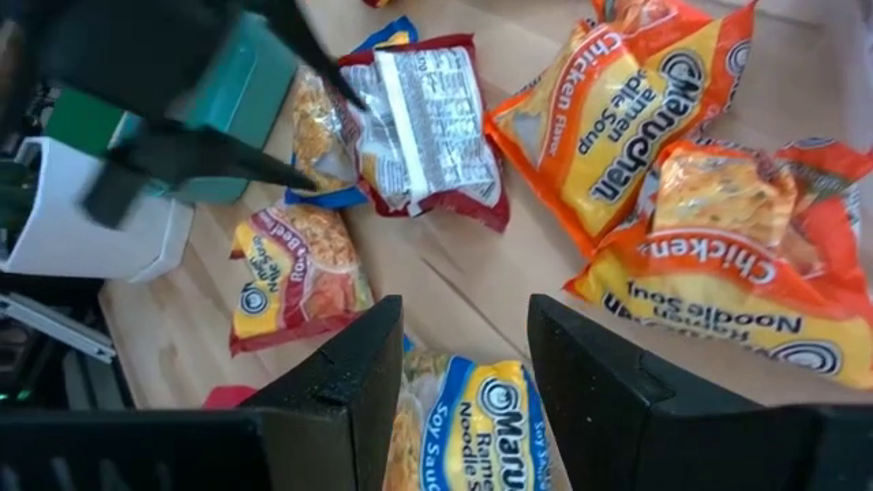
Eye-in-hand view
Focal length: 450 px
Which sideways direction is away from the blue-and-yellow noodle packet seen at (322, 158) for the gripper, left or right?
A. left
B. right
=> B
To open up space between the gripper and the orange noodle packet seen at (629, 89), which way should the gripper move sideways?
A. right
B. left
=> B
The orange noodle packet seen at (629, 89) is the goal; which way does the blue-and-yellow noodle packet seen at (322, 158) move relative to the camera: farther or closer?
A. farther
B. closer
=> B
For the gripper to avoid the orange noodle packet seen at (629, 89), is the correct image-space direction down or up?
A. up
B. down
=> B
